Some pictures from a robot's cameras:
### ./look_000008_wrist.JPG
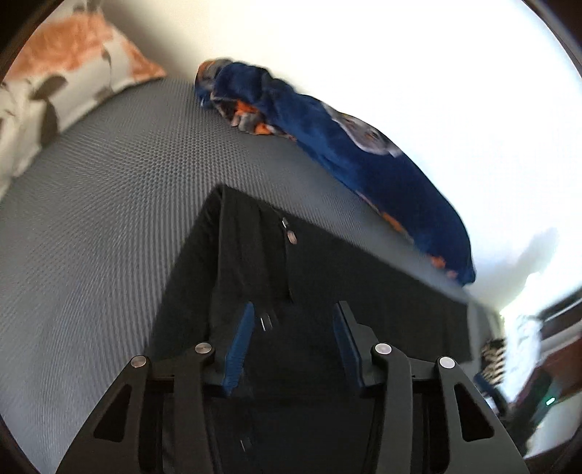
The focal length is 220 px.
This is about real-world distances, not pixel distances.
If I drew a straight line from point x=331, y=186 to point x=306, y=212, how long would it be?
0.088m
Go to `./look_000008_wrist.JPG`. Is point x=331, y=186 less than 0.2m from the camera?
no
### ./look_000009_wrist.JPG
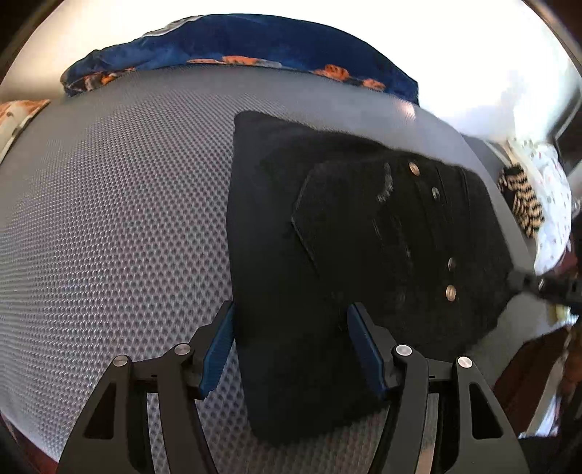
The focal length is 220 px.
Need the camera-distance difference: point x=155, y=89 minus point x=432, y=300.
0.096m
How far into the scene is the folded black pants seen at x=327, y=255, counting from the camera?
0.125m
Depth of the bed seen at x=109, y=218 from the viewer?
0.131m
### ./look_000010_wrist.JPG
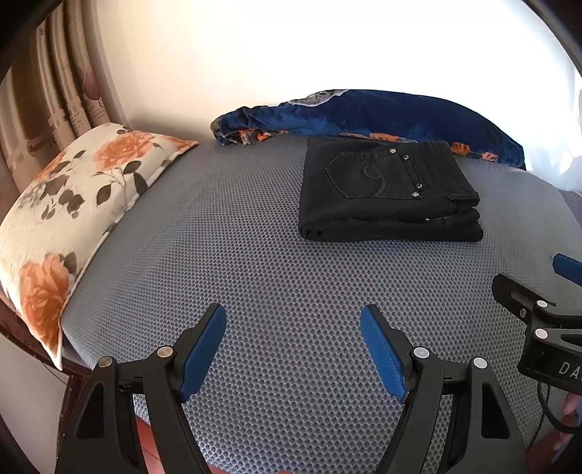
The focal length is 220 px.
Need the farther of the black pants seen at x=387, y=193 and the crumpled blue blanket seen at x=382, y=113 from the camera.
the crumpled blue blanket
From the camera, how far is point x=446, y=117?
0.330m
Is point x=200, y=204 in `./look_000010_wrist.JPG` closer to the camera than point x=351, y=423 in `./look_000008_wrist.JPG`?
no
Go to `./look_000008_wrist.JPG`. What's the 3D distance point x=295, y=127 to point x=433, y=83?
0.234m
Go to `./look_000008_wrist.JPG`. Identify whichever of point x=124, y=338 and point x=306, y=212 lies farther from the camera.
point x=306, y=212
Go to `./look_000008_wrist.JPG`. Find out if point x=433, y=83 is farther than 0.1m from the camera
yes
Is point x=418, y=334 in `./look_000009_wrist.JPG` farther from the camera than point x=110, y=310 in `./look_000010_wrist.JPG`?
no
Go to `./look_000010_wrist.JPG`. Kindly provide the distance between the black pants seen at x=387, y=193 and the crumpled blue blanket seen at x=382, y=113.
0.230m
